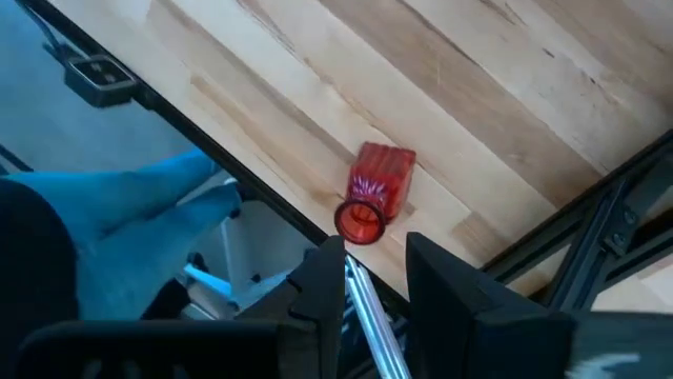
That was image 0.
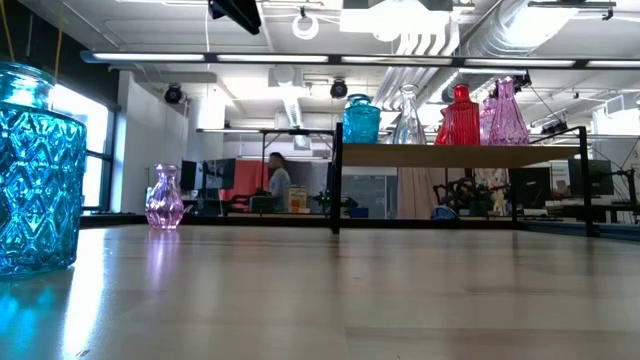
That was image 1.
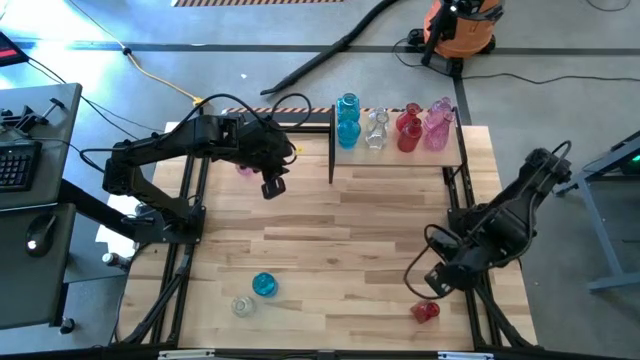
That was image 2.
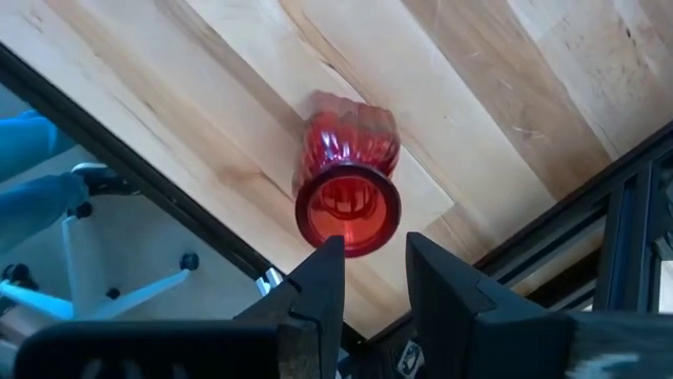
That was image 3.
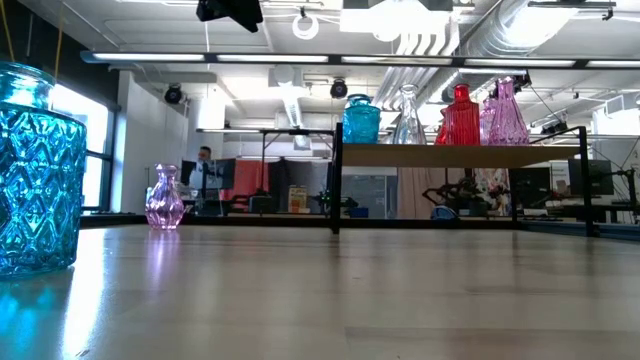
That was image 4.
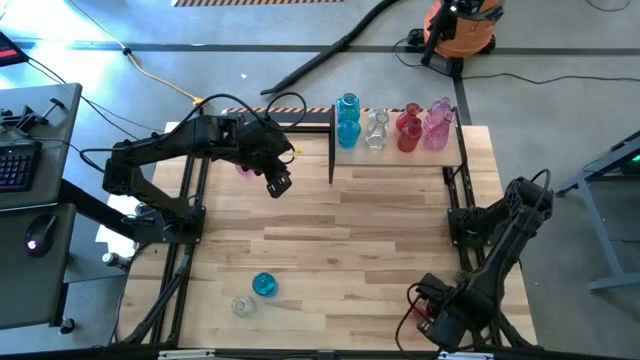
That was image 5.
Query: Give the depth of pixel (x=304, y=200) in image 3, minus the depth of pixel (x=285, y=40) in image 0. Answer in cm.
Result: -19.0 centimeters
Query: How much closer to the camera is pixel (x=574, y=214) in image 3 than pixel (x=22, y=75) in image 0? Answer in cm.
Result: 128.4 centimeters
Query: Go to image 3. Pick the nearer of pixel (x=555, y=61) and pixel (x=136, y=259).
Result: Pixel (x=555, y=61)
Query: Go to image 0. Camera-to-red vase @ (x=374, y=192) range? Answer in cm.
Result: About 26.1 centimeters
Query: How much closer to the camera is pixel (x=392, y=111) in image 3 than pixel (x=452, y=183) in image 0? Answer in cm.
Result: 10.5 centimeters
